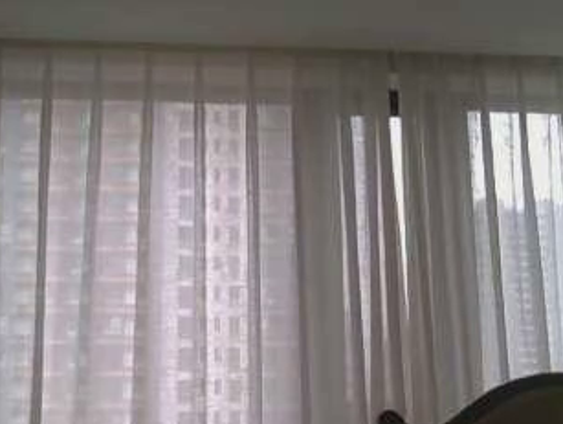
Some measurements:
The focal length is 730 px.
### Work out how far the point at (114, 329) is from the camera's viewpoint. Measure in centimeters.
247 cm.

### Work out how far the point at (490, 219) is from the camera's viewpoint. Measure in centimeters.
282 cm.

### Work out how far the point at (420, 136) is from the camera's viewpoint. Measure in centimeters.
288 cm.

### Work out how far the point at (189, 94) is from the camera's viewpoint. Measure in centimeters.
276 cm.

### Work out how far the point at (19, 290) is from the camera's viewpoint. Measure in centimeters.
246 cm.

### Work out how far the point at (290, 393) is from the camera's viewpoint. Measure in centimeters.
250 cm.

